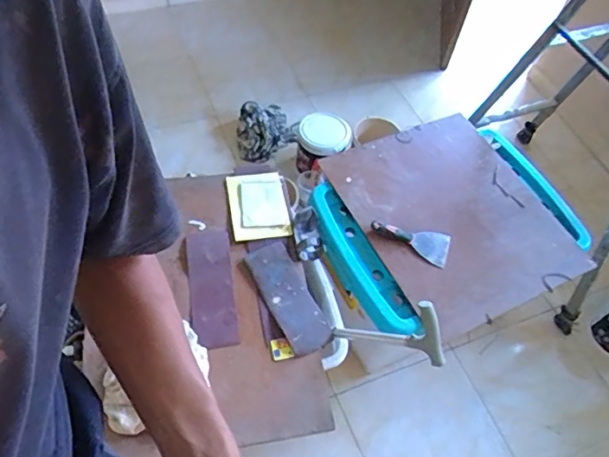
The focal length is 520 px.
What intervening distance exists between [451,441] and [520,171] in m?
0.78

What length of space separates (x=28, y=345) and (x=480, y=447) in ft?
4.83

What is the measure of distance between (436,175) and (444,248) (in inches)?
9.09

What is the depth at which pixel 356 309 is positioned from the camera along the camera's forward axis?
1.33 metres

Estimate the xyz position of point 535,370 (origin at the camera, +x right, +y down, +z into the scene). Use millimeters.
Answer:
(731, 447, 1630)

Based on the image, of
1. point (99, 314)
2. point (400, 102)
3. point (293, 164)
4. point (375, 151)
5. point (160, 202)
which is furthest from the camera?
point (400, 102)

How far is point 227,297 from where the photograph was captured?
3.965ft

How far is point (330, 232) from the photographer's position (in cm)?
131.7

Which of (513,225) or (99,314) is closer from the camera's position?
(99,314)

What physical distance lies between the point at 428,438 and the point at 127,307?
123.9 centimetres

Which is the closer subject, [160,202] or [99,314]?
[160,202]

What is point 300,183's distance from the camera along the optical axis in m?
1.84

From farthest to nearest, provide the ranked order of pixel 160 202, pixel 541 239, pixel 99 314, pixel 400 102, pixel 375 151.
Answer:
1. pixel 400 102
2. pixel 375 151
3. pixel 541 239
4. pixel 99 314
5. pixel 160 202

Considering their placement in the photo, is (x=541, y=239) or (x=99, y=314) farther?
(x=541, y=239)

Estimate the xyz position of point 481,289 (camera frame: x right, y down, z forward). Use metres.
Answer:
(0.421, 0.145, 1.229)

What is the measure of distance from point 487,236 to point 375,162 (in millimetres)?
363

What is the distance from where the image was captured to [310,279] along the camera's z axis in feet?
4.04

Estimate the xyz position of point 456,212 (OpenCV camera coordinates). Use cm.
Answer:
(40.5, -4.3, 138.0)

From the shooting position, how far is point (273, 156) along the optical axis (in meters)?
1.98

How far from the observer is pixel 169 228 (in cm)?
42.0

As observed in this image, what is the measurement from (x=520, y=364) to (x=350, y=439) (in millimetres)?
613

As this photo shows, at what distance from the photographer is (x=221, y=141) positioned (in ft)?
6.92

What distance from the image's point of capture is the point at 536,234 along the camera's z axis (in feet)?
4.32
